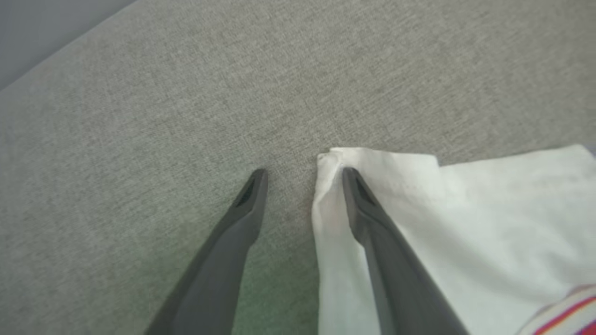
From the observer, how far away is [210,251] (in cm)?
6.8

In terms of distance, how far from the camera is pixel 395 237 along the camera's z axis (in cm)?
6.9

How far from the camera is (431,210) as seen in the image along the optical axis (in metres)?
0.099

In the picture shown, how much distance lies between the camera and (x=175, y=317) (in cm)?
5.1

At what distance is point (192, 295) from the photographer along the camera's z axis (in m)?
0.058

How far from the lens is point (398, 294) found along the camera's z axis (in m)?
0.060

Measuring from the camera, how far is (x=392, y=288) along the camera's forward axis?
62mm

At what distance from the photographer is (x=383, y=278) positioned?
0.209ft

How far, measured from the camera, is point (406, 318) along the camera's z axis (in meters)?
0.055
